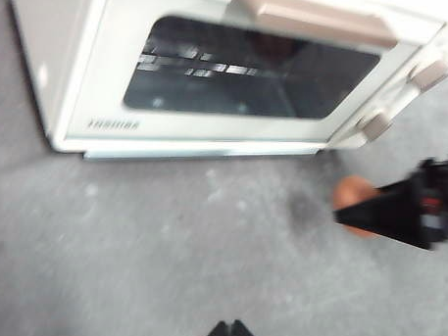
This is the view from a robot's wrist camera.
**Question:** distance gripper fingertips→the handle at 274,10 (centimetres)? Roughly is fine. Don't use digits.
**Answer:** twenty-one centimetres

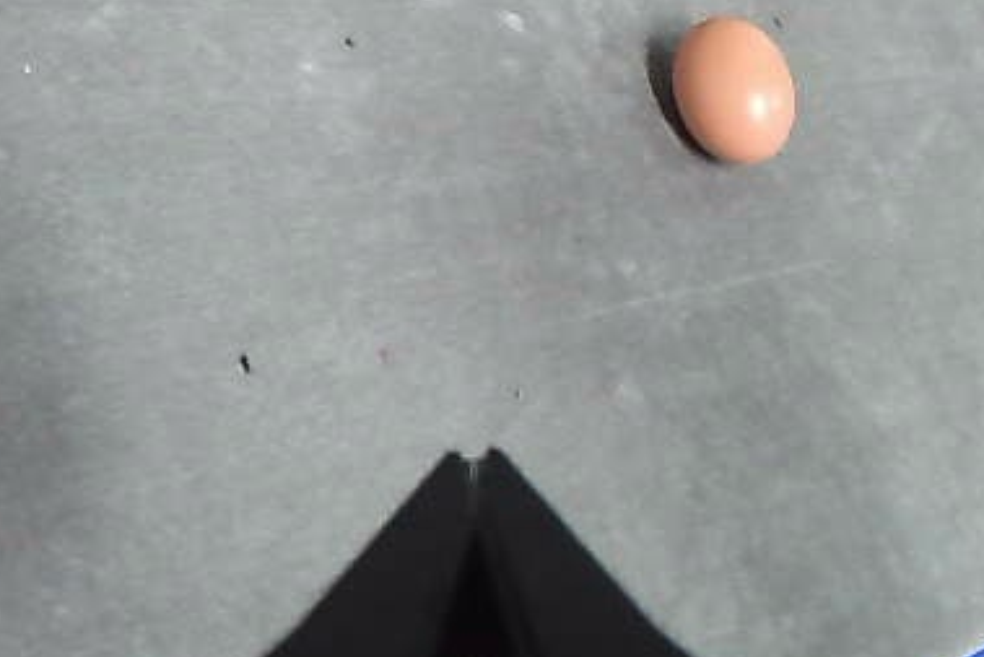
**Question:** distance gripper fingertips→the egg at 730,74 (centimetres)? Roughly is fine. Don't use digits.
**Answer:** thirty-four centimetres

